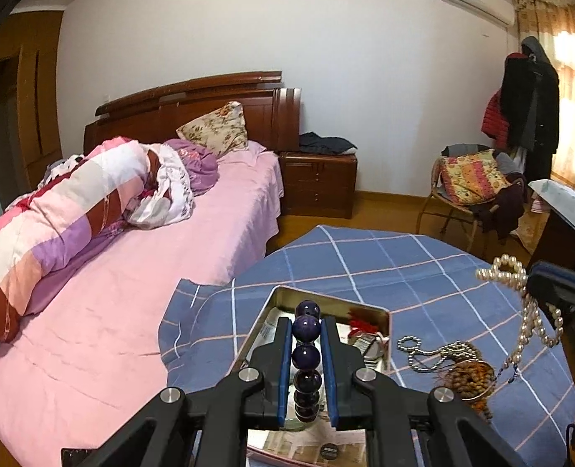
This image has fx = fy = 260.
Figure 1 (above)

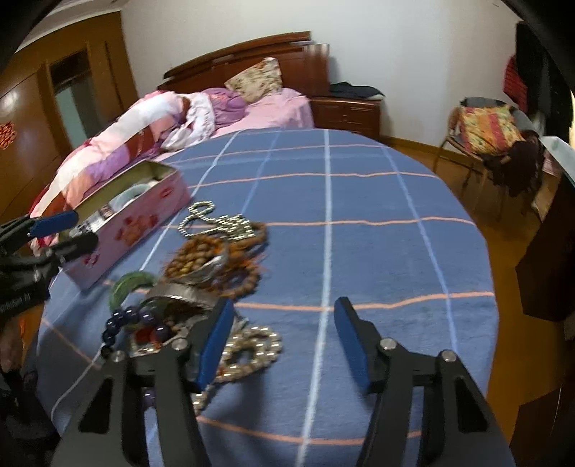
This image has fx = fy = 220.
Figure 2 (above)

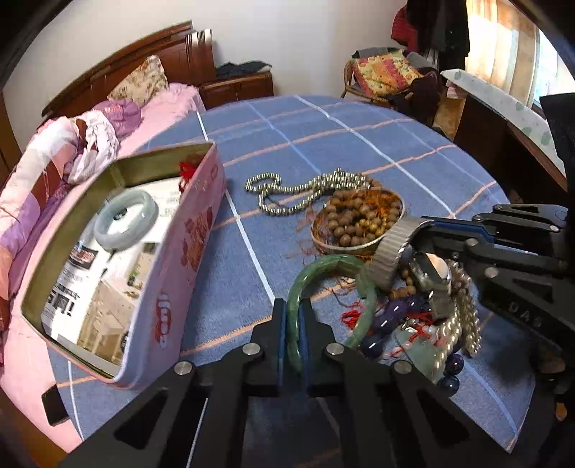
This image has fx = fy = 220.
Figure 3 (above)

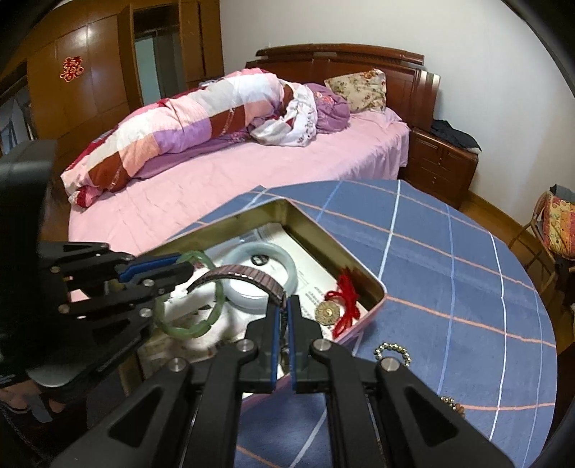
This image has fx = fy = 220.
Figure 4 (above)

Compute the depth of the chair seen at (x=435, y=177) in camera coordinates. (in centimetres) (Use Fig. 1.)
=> 140.8 centimeters
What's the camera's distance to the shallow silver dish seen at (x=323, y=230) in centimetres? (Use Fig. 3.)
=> 15.5 centimeters
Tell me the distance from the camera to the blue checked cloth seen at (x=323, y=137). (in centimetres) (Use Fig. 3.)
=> 25.6 centimeters
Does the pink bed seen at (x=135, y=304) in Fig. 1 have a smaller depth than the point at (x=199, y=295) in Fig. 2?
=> No
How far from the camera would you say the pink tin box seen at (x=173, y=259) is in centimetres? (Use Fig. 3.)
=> 11.6 centimeters
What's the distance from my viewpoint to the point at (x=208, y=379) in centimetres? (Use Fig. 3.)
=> 6.5 centimeters
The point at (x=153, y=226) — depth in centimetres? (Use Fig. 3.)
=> 17.5 centimeters
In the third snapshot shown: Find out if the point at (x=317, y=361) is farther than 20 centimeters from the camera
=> No
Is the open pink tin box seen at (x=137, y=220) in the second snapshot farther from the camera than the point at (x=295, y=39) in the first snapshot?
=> No
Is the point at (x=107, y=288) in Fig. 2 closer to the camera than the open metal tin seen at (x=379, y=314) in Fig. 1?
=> Yes
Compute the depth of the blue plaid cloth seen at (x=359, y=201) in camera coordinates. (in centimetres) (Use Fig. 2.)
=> 22.0 centimeters
